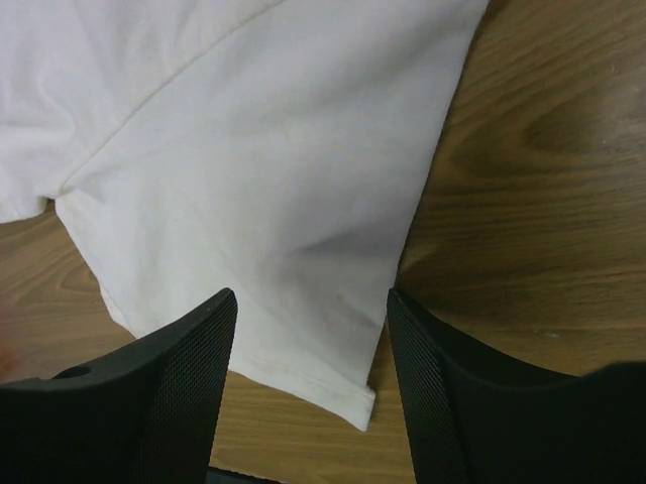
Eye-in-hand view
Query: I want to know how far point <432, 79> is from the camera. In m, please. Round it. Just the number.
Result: 0.11
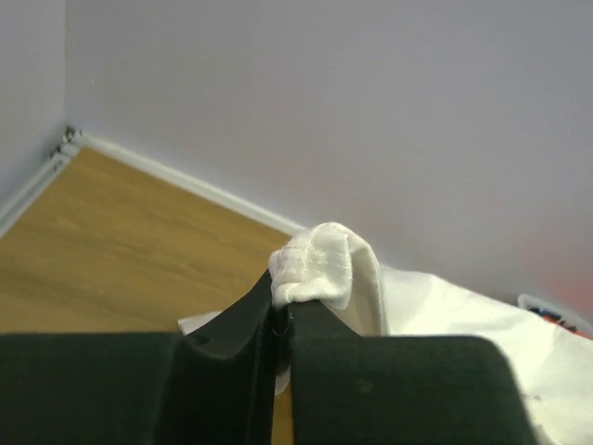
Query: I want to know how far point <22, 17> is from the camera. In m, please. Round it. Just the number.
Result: 0.42
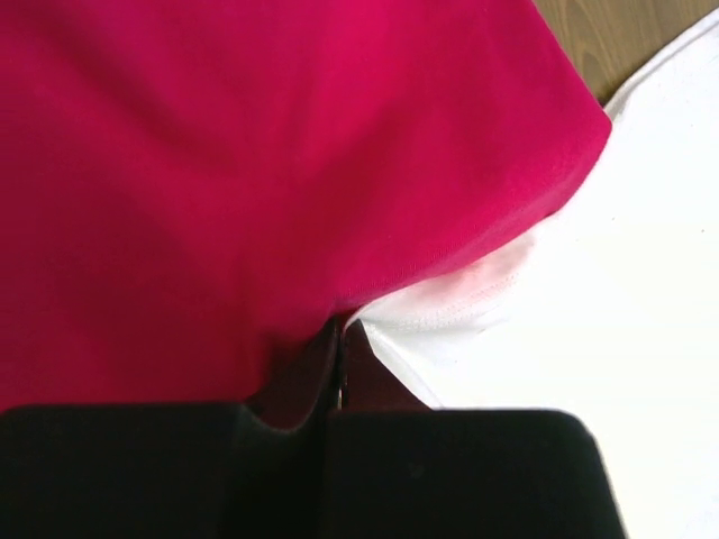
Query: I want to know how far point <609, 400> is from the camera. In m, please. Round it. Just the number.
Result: 0.27
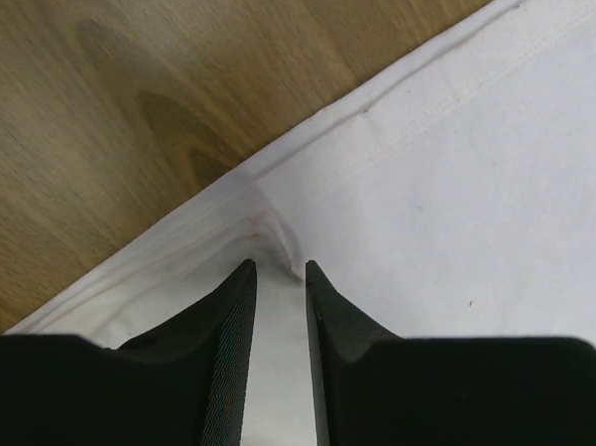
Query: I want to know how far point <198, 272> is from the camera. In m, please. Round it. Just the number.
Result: 0.15
